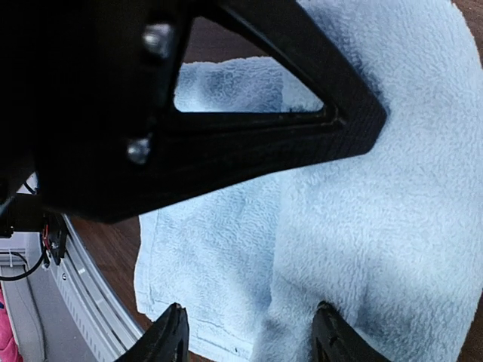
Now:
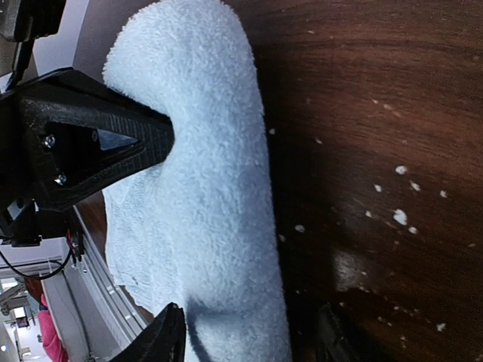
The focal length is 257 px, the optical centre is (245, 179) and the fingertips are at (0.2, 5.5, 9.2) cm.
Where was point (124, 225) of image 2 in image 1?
[186, 246]
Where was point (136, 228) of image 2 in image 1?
[205, 255]
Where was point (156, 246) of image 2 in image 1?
[236, 279]
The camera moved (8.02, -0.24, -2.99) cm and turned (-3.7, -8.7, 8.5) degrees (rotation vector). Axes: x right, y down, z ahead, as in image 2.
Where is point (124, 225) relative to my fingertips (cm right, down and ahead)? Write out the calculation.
Match in image 1: (186, 246)
Lens distortion: too large to triangulate
Depth by eye ≈ 17.3 cm
Right of the camera ≈ -9.0 cm
Down from the camera ≈ 3.4 cm
From the fingertips = (right, down, depth) - fingertips = (-9.0, 3.4, 17.3) - (0.2, 5.5, 9.2) = (-9.2, -2.1, 8.1) cm
Would closing now pinch that exact spot? no
